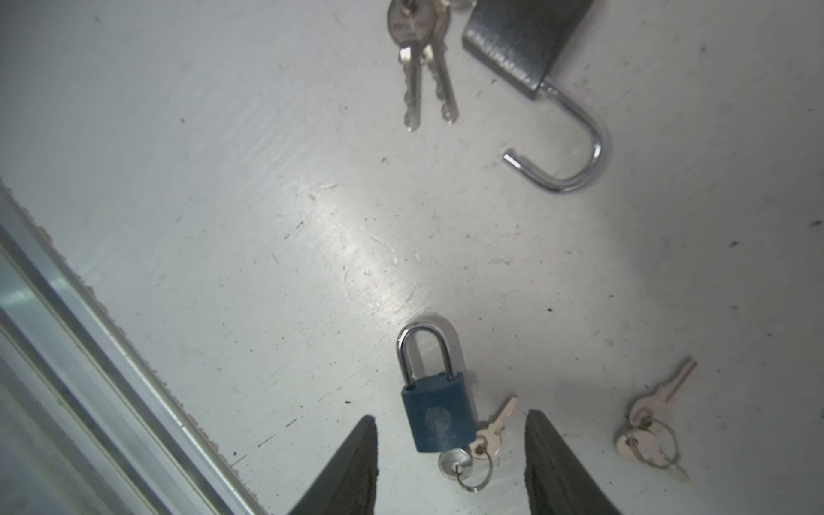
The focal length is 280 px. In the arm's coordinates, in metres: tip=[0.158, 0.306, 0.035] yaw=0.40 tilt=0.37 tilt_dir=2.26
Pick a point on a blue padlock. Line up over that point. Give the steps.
Blue padlock: at (437, 401)
Spot straight below the gripper: (442, 417)
Offset right in the image ≈ -0.002 m
Offset up in the image ≈ 0.005 m
Image right, in the arm's axes = (cos(yaw), sin(yaw)) = (cos(0.40), sin(0.40)) = (0.921, 0.389)
Image up, in the arm's axes = (-sin(yaw), cos(yaw)) = (-0.389, 0.921)
Move = offset right × image right + offset up × image up = -0.002 × (0.921, 0.389) + 0.005 × (-0.389, 0.921) = (-0.004, 0.004) m
New position = tip + move = (0.158, 0.306) + (-0.004, 0.004) = (0.154, 0.310) m
Distance to move = √((-0.004)² + 0.004²) = 0.006 m
Lined up to begin with (within 0.02 m)? 0.006 < 0.02, so yes
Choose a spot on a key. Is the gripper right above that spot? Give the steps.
Key: at (454, 465)
Spot straight below the gripper: (442, 417)
Offset right in the image ≈ 0.003 m
Offset up in the image ≈ -0.027 m
Image right, in the arm's axes = (cos(yaw), sin(yaw)) = (cos(0.40), sin(0.40)) = (0.921, 0.389)
Image up, in the arm's axes = (-sin(yaw), cos(yaw)) = (-0.389, 0.921)
Move = offset right × image right + offset up × image up = 0.003 × (0.921, 0.389) + (-0.027) × (-0.389, 0.921) = (0.013, -0.024) m
New position = tip + move = (0.158, 0.306) + (0.013, -0.024) = (0.171, 0.282) m
Distance to move = √(0.013² + (-0.024)²) = 0.027 m
Lined up (within 0.02 m)? 0.027 ≥ 0.02, so no
